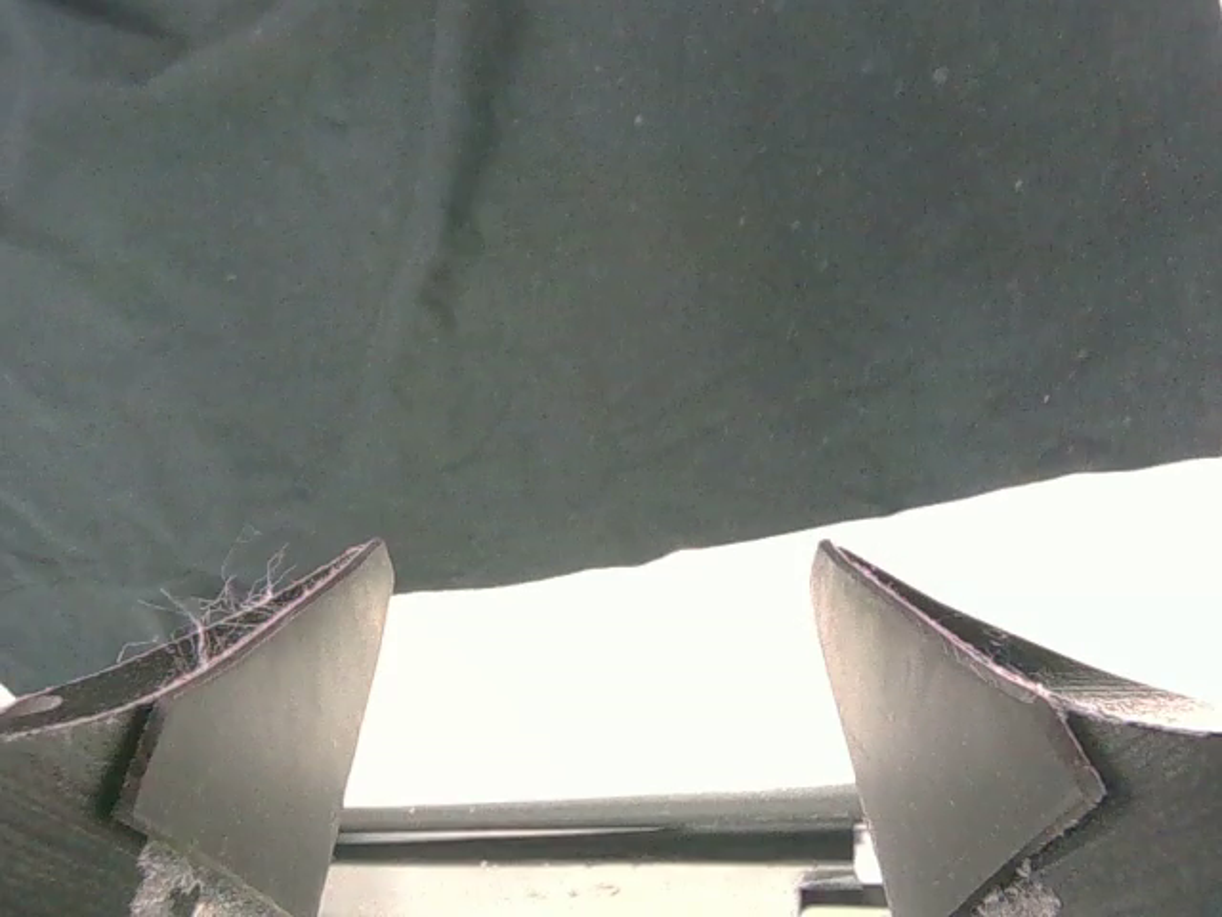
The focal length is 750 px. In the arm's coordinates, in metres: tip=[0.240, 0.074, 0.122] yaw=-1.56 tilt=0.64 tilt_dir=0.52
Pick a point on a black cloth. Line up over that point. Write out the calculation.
Black cloth: at (506, 287)
Spot straight below the gripper: (715, 424)
Offset right in the picture ≈ -0.073 m
Offset up in the picture ≈ 0.044 m
Picture right, in the arm's axes = (cos(yaw), sin(yaw)) = (cos(-1.56), sin(-1.56)) = (0.011, -1.000)
Picture up, in the arm's axes = (-sin(yaw), cos(yaw)) = (1.000, 0.011)
Move = offset right × picture right + offset up × picture up = -0.073 × (0.011, -1.000) + 0.044 × (1.000, 0.011) = (0.043, 0.073) m
New position = tip + move = (0.240, 0.074) + (0.043, 0.073) = (0.283, 0.147) m
Distance to move = √(0.043² + 0.073²) = 0.085 m
Lined up before the move (within 0.02 m)? 0.085 ≥ 0.02, so no
